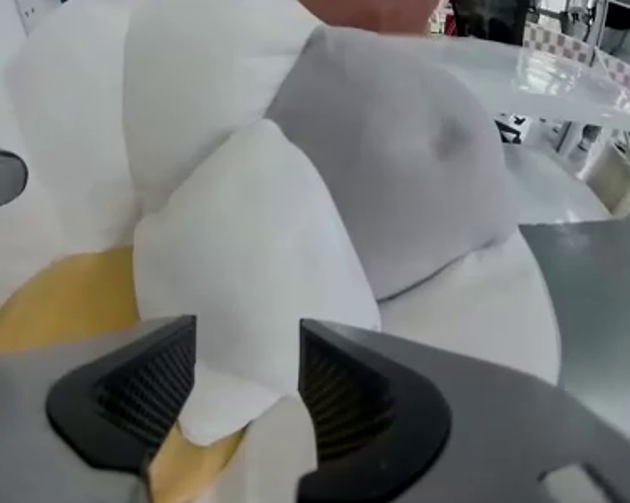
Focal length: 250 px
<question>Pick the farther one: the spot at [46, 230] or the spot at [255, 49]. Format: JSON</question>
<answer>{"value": "spot at [46, 230]"}</answer>
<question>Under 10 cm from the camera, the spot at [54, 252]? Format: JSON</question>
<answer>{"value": false}</answer>
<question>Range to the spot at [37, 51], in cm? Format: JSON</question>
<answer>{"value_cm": 13.4}</answer>
